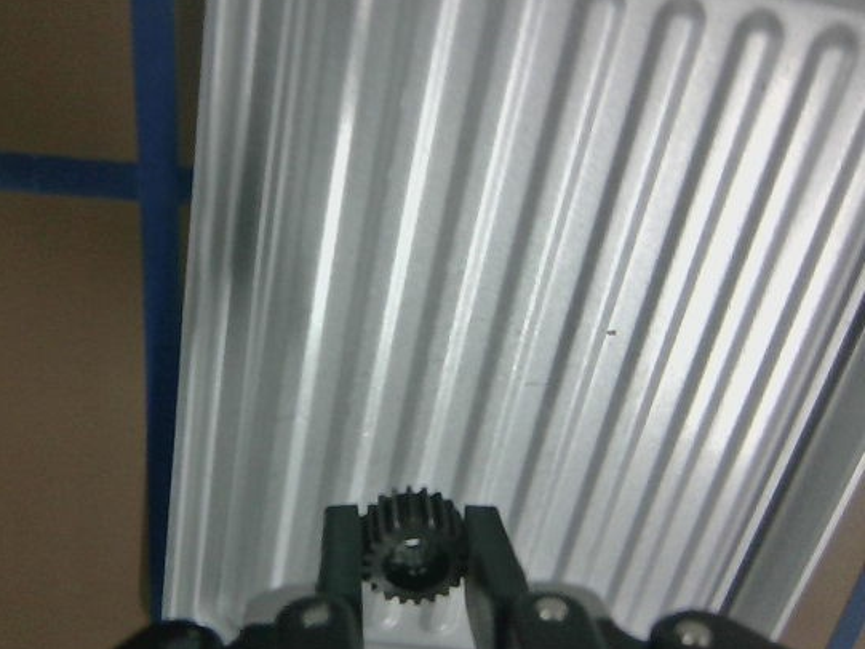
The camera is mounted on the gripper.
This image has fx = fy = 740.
<question>I'm wondering whether the gear at x=414, y=539 is less wide than 0.3 inches. (Y/N)</question>
<answer>N</answer>
